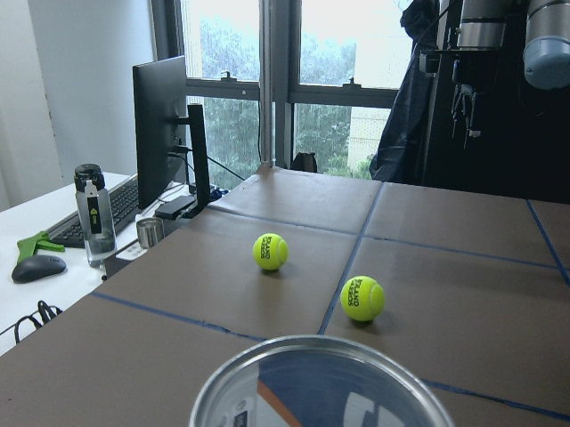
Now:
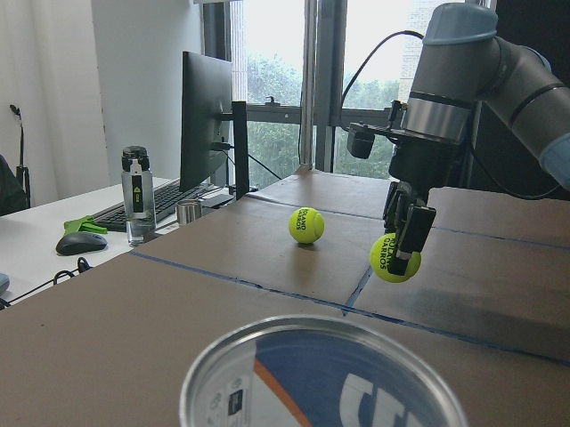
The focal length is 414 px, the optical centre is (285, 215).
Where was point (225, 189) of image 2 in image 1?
[186, 188]
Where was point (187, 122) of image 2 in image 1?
[142, 138]
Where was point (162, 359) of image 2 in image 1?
out of view
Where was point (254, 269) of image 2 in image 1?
[221, 308]
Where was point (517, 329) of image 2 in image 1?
[469, 366]
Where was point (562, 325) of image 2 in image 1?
[508, 357]
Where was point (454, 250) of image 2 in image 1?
[412, 269]
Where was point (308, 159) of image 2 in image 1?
[268, 156]
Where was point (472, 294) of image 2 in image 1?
[428, 324]
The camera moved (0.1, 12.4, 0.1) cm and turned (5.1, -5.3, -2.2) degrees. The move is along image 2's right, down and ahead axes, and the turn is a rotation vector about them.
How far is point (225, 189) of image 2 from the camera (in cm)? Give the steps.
In image 1: (186, 188)
Lens distortion: small
Corrected for the turn = (186, 188) rotated by (-5.1, 5.3, 2.2) degrees = (226, 222)
Parallax in y = 222 - 189 = 33 px
Pixels from centre = 222 - 215 = 7 px
Depth = (focal length × move down - pixels from centre × move ahead) / parallax = (414 × 12.4 - 7 × 0.1) / 33 = (5133.6 - 0.7) / 33 = 5132.9 / 33 = 155.5 cm
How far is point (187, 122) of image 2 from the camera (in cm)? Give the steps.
In image 1: (142, 138)
Lens distortion: small
Corrected for the turn = (142, 138) rotated by (-5.1, 5.3, 2.2) degrees = (187, 173)
Parallax in y = 173 - 122 = 51 px
Pixels from centre = 173 - 215 = -42 px
Depth = (focal length × move down - pixels from centre × move ahead) / parallax = (414 × 12.4 - (-42) × 0.1) / 51 = (5133.6 - (-4.2)) / 51 = 5137.8 / 51 = 100.7 cm
